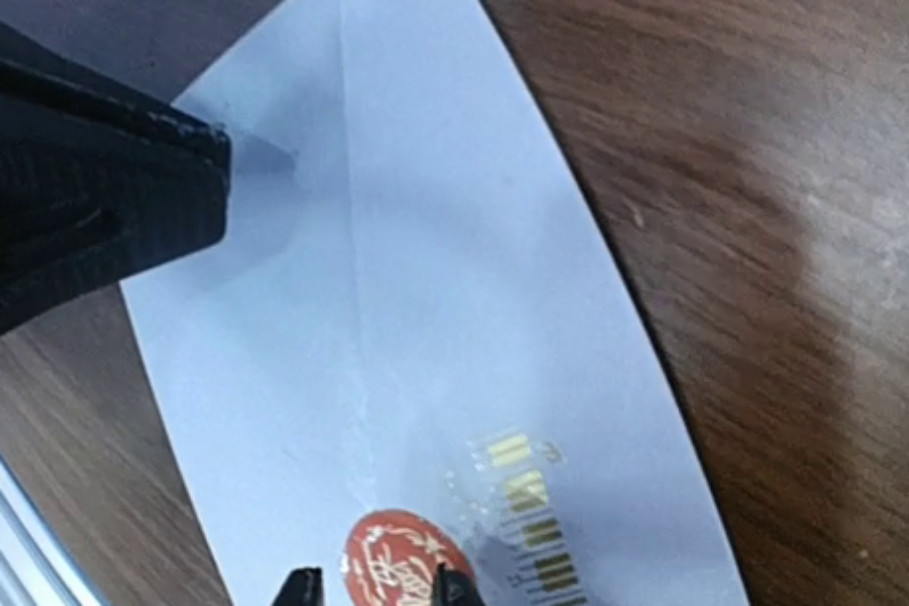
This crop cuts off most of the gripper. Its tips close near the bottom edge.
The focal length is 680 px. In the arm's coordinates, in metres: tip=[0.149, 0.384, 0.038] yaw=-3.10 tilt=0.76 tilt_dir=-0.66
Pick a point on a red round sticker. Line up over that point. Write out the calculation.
Red round sticker: pixel (397, 549)
Where the gripper would land: (456, 550)
Error right in the image ≈ -0.012 m
Error up in the image ≈ -0.001 m
Image right, in the arm's axes = (cos(yaw), sin(yaw)) = (cos(-3.10), sin(-3.10)) = (-0.999, -0.042)
Image up, in the arm's axes = (-sin(yaw), cos(yaw)) = (0.042, -0.999)
Move = error right × image right + error up × image up = -0.012 × (-0.999, -0.042) + (-0.001) × (0.042, -0.999) = (0.012, 0.002) m
Target = tip + move = (0.149, 0.384) + (0.012, 0.002) = (0.161, 0.386) m
Distance to move = √(0.012² + 0.002²) = 0.012 m
Lined up to begin with (within 0.02 m)? 0.012 < 0.02, so yes
